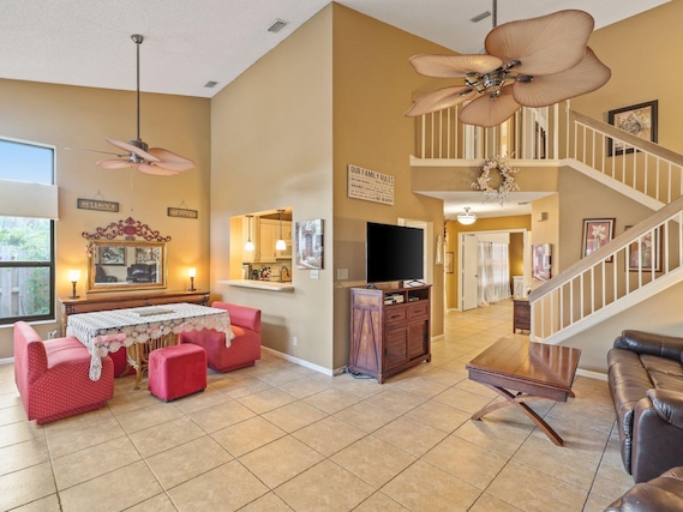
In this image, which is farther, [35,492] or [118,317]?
[118,317]

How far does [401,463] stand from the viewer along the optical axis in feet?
8.08

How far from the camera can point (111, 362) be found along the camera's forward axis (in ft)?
11.1

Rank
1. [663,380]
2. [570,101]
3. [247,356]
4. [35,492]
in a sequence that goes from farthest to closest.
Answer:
[570,101] → [247,356] → [663,380] → [35,492]

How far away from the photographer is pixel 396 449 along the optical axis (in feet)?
8.68

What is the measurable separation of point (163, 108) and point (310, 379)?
5.23m

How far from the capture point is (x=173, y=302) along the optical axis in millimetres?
5753

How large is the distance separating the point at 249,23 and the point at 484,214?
6.29m

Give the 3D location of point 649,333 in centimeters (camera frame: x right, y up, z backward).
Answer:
(329, -83, -366)

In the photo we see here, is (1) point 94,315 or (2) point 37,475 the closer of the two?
(2) point 37,475

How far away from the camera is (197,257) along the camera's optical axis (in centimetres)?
645

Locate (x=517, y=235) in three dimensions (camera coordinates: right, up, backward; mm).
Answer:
(6316, 737, -12311)

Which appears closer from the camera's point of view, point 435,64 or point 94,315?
point 435,64

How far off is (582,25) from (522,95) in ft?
2.37

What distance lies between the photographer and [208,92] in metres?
6.33

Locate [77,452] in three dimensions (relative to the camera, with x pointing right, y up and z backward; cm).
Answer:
(-197, -147, -259)

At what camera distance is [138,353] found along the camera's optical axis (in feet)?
13.0

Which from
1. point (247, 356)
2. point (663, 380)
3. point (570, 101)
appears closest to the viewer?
point (663, 380)

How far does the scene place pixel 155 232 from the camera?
5927 millimetres

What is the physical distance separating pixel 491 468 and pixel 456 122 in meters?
5.26

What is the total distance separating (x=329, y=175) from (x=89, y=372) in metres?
3.16

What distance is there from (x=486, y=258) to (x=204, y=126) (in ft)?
26.8

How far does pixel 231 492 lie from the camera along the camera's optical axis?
85.8 inches
